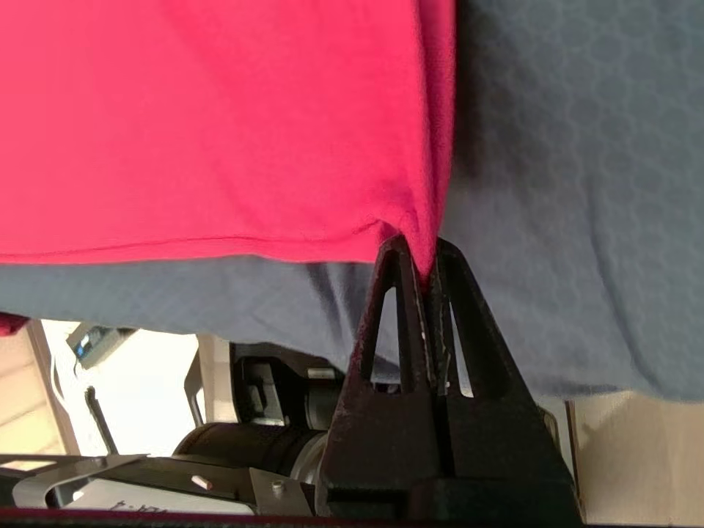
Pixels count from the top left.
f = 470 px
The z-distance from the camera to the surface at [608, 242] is 125 mm.
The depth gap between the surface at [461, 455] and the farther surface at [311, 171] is 68 mm.
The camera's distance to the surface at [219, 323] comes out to 241 mm.
